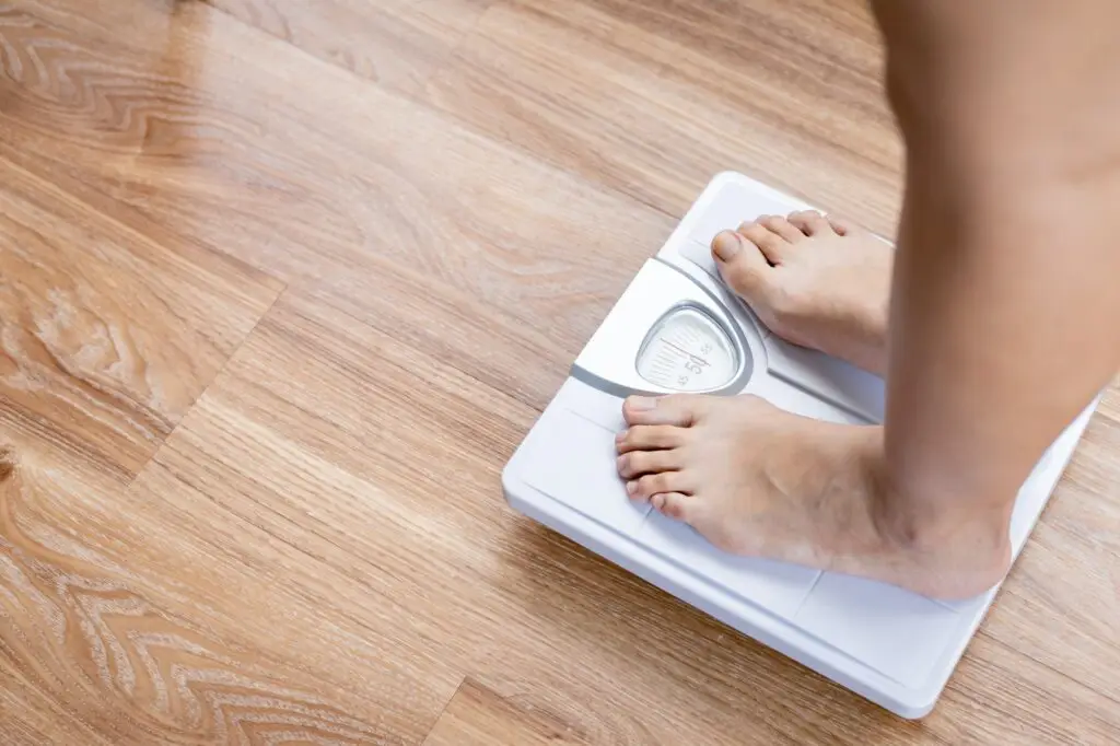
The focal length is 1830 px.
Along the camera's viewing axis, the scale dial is 43 in out.
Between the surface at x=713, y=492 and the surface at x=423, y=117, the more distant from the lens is the surface at x=423, y=117.
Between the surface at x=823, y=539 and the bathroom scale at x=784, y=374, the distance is 5 in.
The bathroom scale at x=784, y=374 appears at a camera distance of 42 in.
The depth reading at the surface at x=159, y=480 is 43 in.
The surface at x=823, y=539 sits 39 in from the camera.
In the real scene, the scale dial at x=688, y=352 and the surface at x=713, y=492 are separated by 4 in, point to point.
